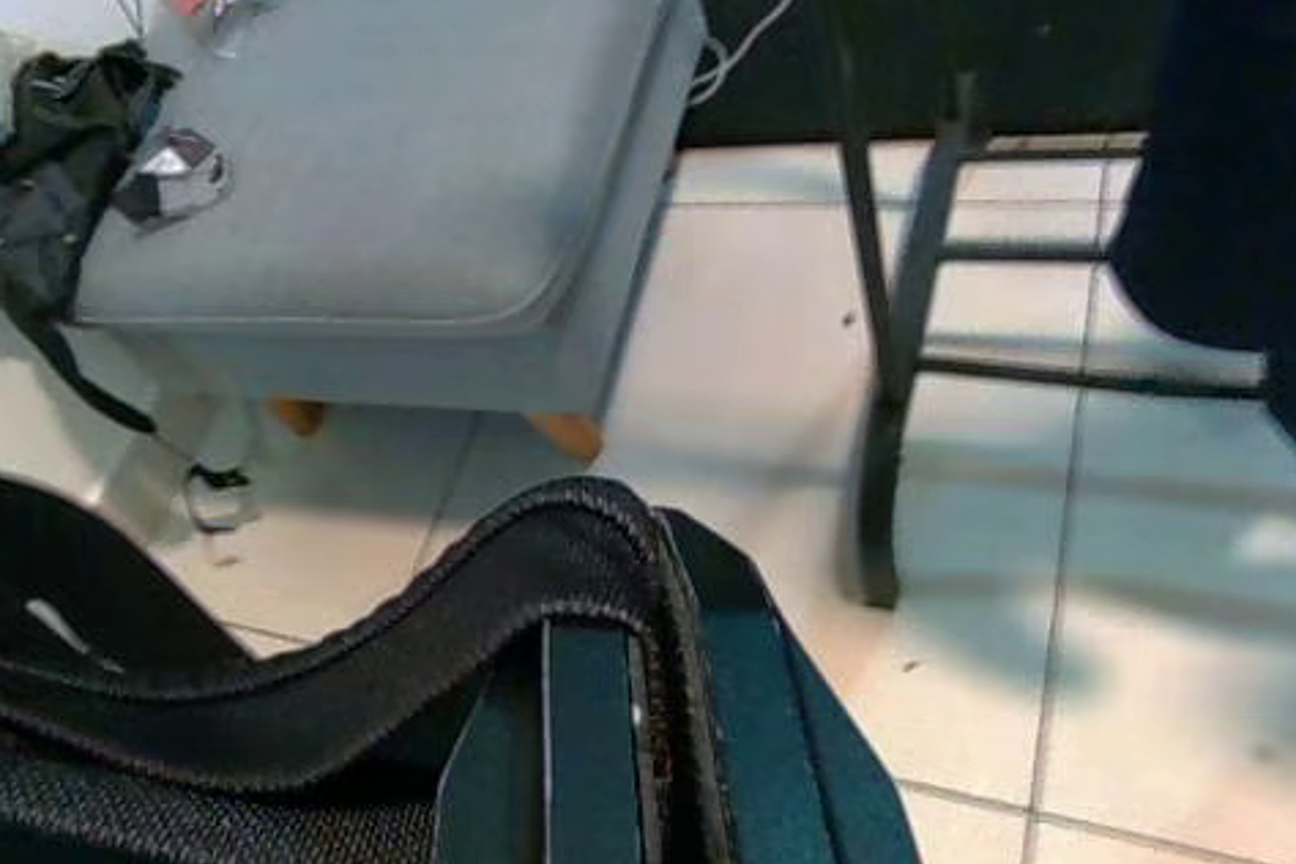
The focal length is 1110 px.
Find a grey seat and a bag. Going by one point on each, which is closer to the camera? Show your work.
Grey seat: pixel (447, 121), depth ~ 82.9 cm
Bag: pixel (556, 813), depth ~ 7.0 cm
Depths: 7.0 < 82.9
Answer: bag
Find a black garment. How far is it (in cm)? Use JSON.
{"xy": [1267, 239], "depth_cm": 45.3}
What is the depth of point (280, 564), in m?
1.114
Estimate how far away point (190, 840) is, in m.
0.110
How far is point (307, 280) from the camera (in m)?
0.813
